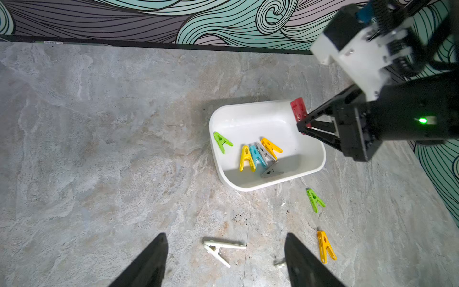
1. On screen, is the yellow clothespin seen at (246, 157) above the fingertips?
Yes.
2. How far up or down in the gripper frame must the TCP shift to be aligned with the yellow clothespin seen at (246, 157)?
Move the gripper 9.3cm down.
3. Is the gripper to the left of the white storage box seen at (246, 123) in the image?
Yes
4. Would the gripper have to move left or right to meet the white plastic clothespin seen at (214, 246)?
Left for the white plastic clothespin seen at (214, 246).
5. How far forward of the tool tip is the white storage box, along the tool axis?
31.4cm along the approach axis.
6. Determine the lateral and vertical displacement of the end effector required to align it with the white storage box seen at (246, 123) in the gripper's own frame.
The gripper should go 4.9cm right and 4.2cm down.
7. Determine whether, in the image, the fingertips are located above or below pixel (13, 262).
The fingertips appear above pixel (13, 262) in the image.
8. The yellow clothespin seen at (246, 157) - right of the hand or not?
Yes
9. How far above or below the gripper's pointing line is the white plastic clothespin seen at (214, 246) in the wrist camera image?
Should be 19.5cm down.
